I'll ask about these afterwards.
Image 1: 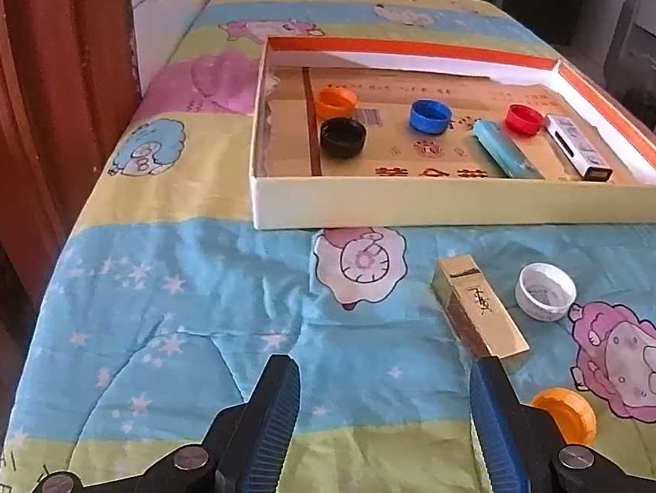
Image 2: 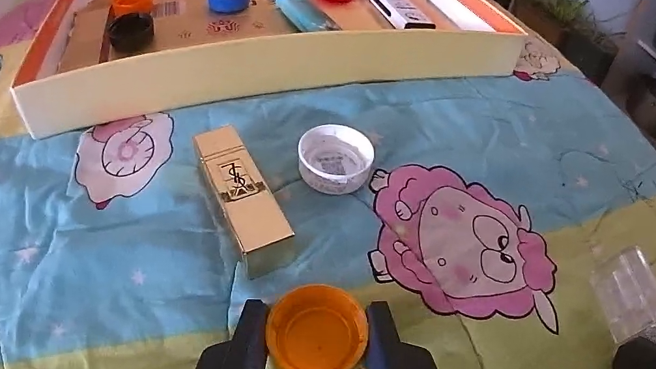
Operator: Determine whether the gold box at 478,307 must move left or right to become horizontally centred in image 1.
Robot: Left.
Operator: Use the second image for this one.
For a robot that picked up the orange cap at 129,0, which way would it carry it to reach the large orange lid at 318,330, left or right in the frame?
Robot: Right.
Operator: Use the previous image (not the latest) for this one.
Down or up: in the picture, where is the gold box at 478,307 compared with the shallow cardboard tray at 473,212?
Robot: Down.
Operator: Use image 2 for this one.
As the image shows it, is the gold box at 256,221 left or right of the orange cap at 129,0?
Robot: Right.
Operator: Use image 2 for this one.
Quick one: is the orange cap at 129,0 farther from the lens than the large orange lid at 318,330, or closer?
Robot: Farther.
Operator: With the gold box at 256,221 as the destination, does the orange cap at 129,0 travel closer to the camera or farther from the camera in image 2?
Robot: Closer.
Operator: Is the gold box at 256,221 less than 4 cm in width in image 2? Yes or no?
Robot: Yes.
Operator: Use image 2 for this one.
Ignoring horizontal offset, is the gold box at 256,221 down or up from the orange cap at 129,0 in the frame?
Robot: Down.
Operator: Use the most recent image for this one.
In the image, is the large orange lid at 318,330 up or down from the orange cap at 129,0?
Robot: Down.
